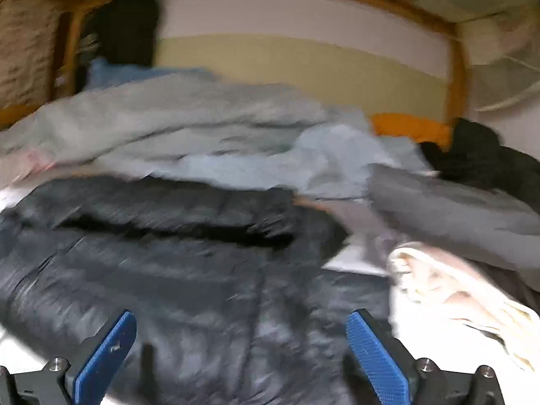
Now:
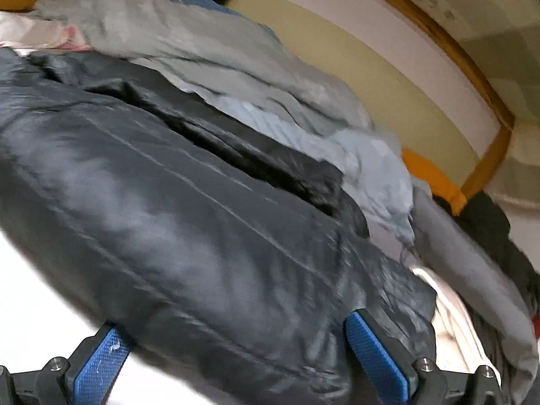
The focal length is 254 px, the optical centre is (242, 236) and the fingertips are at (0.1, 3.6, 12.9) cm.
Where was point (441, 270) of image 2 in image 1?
[425, 238]
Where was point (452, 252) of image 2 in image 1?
[423, 217]
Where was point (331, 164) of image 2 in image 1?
[280, 188]
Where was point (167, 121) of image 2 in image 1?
[120, 231]
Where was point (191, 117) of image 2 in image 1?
[140, 215]
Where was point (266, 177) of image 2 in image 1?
[219, 235]
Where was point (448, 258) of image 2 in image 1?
[421, 226]
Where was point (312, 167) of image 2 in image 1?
[265, 198]
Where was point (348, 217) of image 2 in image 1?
[310, 233]
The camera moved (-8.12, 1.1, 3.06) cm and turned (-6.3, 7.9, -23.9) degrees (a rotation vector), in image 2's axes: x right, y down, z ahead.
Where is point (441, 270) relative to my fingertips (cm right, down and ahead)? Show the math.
Match in image 1: (425, 238)
Lens distortion: too large to triangulate
Depth ~ 22.8 cm
Right of the camera ~ 23.5 cm
Down from the camera ~ 4.0 cm
Offset = (right, down, depth) - fingertips = (23.5, 4.0, 22.8) - (0.1, 3.6, 12.9) = (23.4, 0.4, 9.9) cm
Between the fingers? no
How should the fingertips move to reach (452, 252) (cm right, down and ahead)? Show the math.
Match in image 1: (423, 217)
Lens distortion: too large to triangulate
Depth ~ 21.8 cm
Right of the camera ~ 24.4 cm
Down from the camera ~ 1.9 cm
Offset = (right, down, depth) - fingertips = (24.4, 1.9, 21.8) - (0.1, 3.6, 12.9) = (24.3, -1.7, 8.9) cm
Between the fingers? no
